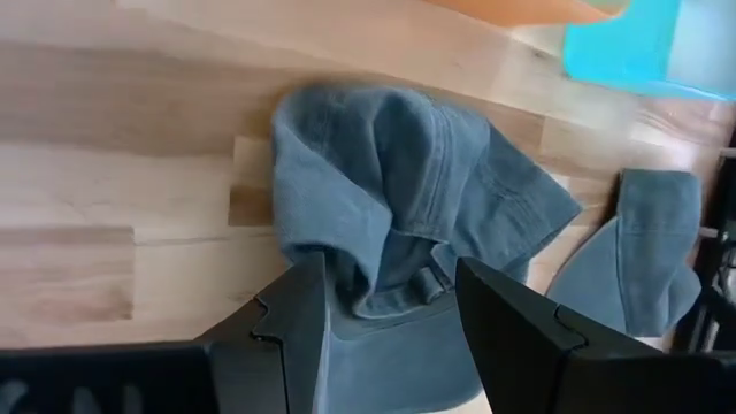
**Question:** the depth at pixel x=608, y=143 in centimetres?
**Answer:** 35.3 centimeters, roughly.

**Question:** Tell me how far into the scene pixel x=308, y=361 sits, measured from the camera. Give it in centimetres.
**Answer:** Looks like 8.2 centimeters.

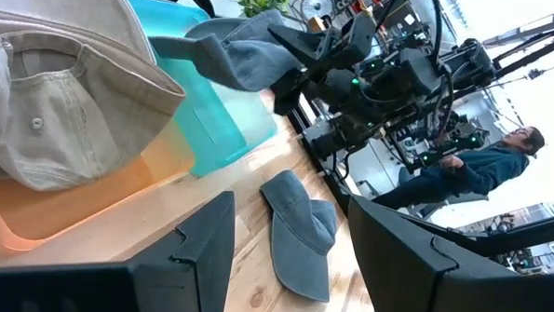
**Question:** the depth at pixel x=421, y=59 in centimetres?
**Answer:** 39.6 centimeters, roughly.

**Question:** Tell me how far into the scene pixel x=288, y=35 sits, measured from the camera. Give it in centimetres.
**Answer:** Looks like 38.2 centimeters.

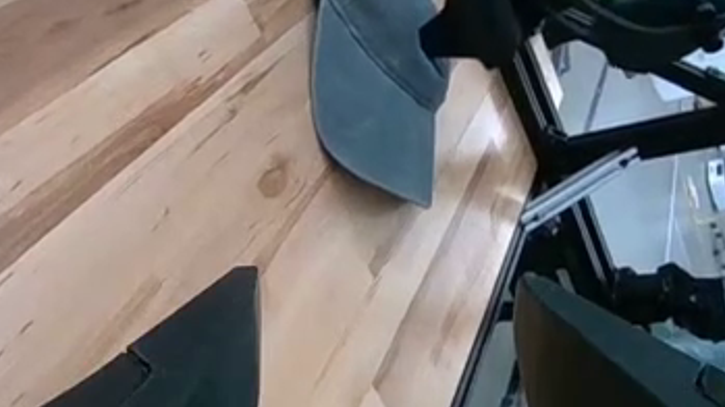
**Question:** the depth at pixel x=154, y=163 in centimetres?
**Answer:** 34.5 centimeters, roughly.

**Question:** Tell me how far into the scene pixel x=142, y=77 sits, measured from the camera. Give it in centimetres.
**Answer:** Looks like 34.7 centimeters.

